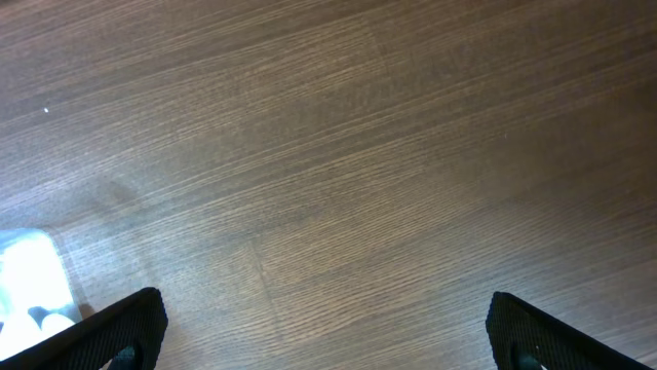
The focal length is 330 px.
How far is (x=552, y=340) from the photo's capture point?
6.9 centimetres

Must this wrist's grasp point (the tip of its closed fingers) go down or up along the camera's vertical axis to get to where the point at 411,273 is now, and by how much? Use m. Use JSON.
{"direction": "down", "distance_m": 0.045}

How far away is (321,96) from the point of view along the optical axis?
0.302 meters

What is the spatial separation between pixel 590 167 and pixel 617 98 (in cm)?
6.8

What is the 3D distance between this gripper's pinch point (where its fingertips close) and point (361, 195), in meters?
0.208

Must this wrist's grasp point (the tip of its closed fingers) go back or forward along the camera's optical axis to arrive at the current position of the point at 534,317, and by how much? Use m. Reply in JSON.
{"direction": "back", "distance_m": 0.019}

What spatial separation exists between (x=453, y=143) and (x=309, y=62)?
15.0 centimetres

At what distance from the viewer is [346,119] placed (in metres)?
0.301

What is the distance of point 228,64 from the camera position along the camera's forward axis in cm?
30.3

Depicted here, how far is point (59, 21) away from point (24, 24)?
0.031 m

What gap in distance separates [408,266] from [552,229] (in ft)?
0.442

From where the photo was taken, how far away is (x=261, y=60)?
0.303m

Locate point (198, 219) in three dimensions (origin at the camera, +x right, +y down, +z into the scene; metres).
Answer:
(-0.114, 0.032, 0.298)

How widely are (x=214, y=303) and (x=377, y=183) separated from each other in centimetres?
18.1

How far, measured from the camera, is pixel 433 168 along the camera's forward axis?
299 millimetres

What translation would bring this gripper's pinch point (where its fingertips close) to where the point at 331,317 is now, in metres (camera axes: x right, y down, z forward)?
(0.005, 0.083, 0.200)

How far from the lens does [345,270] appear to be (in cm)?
29.6

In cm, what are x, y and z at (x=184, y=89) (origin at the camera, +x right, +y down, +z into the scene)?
(-12.9, -8.5, 30.2)

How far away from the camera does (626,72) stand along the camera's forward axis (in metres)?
0.302

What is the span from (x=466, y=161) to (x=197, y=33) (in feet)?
0.892

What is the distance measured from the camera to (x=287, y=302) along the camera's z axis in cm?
29.5

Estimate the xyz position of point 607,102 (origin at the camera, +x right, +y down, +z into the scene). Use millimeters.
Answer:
(257, -74, 301)
